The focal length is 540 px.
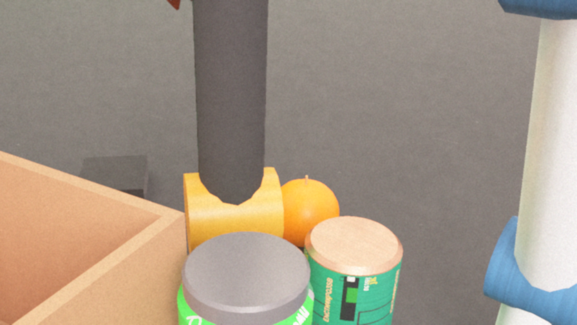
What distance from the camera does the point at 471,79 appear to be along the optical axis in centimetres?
115.1

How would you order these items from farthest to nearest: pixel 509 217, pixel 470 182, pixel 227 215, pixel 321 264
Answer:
1. pixel 470 182
2. pixel 509 217
3. pixel 227 215
4. pixel 321 264

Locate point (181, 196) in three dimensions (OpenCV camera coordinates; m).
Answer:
(-0.132, 0.043, 0.672)

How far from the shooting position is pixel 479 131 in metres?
0.900

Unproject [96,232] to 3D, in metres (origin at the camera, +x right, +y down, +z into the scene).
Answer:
(-0.126, 0.046, 0.357)

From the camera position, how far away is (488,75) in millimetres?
1181

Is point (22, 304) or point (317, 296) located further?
point (22, 304)

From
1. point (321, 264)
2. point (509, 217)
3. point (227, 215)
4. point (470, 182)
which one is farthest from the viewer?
point (470, 182)

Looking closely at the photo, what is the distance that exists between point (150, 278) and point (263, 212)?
5.88 inches

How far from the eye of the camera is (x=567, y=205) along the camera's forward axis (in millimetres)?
276

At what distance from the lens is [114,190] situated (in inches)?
13.57

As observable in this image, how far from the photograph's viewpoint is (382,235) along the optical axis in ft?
1.375

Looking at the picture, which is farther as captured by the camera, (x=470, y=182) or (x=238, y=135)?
(x=470, y=182)

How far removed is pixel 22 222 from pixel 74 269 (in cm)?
5.2

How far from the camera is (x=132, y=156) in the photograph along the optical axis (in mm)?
701

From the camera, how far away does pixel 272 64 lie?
1.188 m

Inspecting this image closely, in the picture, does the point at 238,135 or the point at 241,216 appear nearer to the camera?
the point at 238,135

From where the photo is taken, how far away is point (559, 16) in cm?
20.4

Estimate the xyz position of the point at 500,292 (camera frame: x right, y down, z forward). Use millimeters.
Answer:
(142, 87, 364)

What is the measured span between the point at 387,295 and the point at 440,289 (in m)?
0.156

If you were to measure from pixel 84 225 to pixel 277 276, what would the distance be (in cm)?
14.3

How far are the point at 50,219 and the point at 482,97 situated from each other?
0.879m

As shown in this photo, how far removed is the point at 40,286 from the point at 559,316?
0.368m
